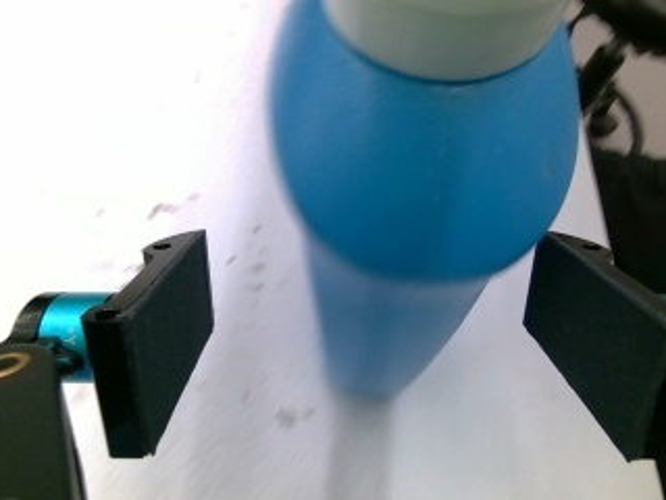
The image puts pixel (103, 159) at a depth of 26.2 cm.
The image puts pixel (98, 326) at a depth of 6.7 cm.
Looking through the camera, pixel (284, 457) is about 19.8 cm away.
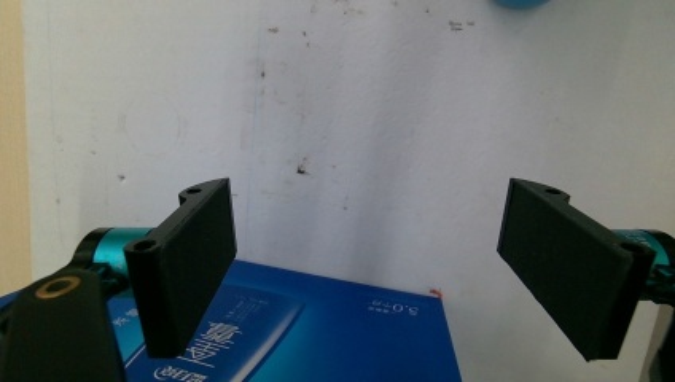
The image puts pixel (374, 360) at a depth of 17.6 cm.
The image puts pixel (593, 89) at a depth of 22.0 cm.
Looking through the camera, pixel (110, 69) is about 27.3 cm away.
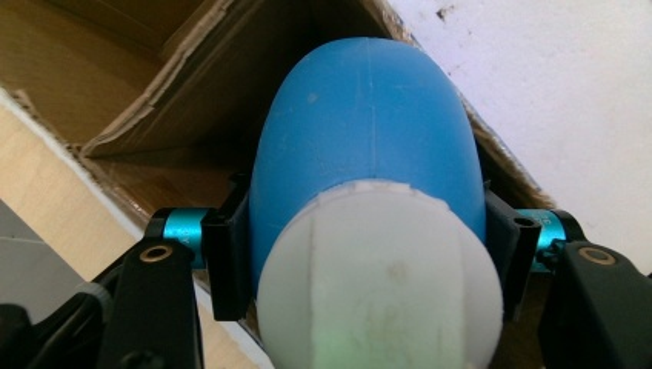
The image puts pixel (9, 186) at a depth of 29.8 cm.
The image puts pixel (523, 66) at a depth of 24.3 cm.
Looking through the camera, pixel (196, 251) is about 8.2 cm away.
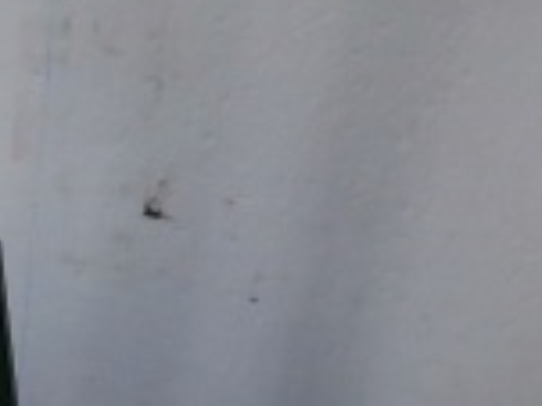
The image puts pixel (102, 188) at a depth of 25.2 cm.
The image puts pixel (184, 113) at a depth of 24.7 cm.
Looking through the camera, pixel (206, 12) is about 24.5 cm away.
